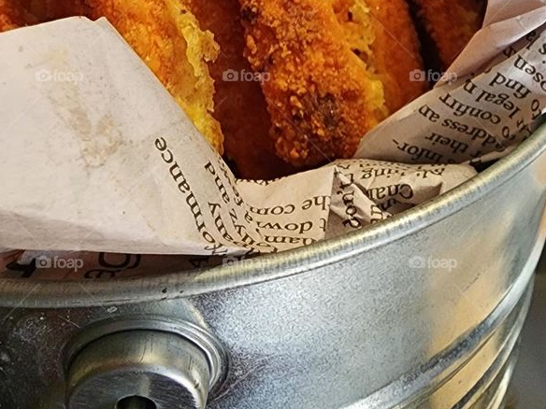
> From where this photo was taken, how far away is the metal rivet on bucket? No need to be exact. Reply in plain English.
The camera sees the metal rivet on bucket at a depth of 184 millimetres.
